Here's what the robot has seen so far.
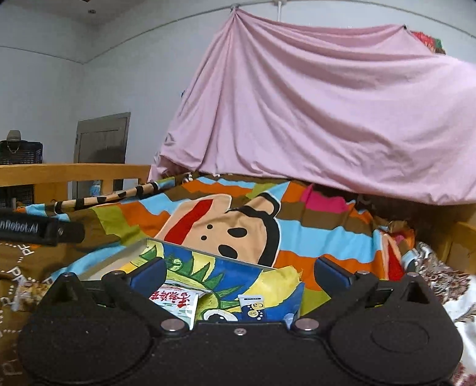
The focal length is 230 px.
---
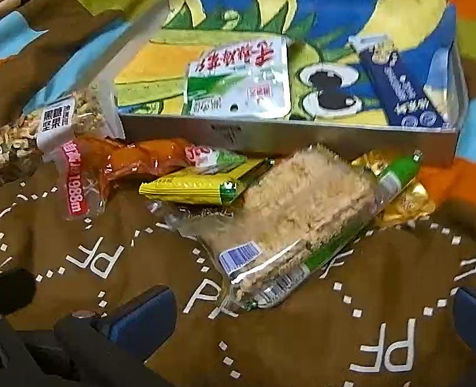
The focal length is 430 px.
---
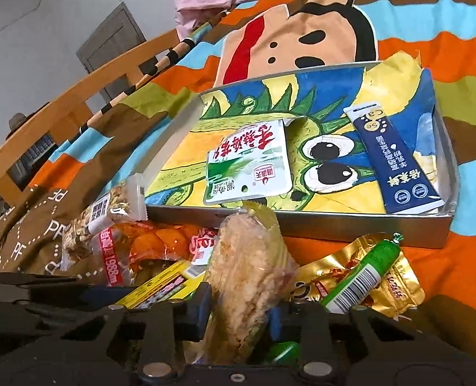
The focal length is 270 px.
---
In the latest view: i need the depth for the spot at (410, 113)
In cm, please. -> 24
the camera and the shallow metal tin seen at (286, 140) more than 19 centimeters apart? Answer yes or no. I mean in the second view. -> Yes.
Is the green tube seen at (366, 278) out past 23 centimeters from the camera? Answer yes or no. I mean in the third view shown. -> No.
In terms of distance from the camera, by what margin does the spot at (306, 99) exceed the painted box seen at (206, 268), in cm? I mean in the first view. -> 26
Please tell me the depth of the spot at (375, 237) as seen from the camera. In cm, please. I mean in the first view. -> 45
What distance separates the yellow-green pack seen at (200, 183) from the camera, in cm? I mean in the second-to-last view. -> 24
